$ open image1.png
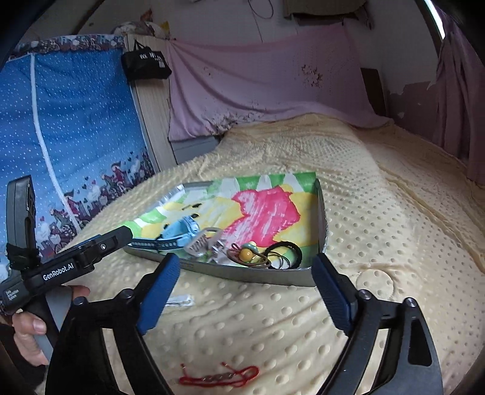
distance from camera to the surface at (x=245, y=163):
625 mm.
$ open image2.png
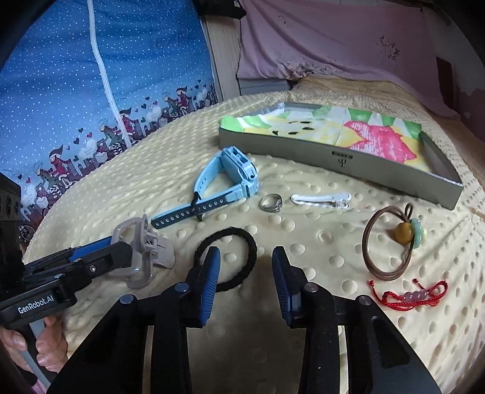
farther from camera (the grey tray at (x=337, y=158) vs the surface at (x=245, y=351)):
The grey tray at (x=337, y=158).
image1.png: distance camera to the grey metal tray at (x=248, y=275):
200 mm.
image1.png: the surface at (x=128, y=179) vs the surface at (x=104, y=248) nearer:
The surface at (x=104, y=248).
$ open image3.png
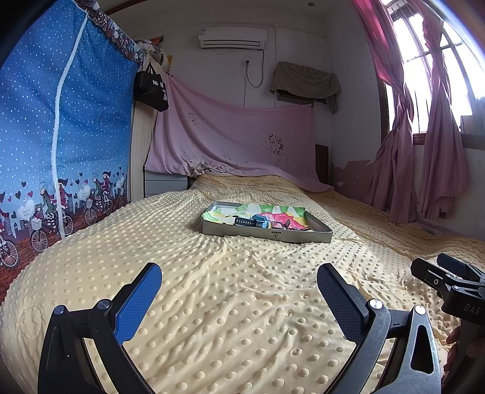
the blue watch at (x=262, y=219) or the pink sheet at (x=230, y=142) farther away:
The pink sheet.
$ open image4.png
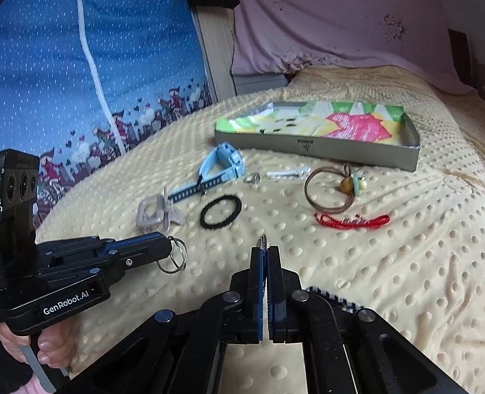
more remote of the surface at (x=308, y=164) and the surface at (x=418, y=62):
The surface at (x=418, y=62).
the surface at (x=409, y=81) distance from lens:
770 mm.
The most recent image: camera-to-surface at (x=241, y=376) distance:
99 mm.
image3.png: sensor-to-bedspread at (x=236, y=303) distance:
231 mm.
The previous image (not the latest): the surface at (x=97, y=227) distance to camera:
373 mm.
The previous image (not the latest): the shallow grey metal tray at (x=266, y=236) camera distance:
450 mm.
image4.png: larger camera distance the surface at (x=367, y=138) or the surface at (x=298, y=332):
The surface at (x=367, y=138).
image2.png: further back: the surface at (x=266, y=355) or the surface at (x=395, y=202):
The surface at (x=395, y=202).
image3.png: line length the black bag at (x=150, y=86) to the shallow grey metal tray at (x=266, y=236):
1408 mm.
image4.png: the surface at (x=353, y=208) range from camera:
198 mm.
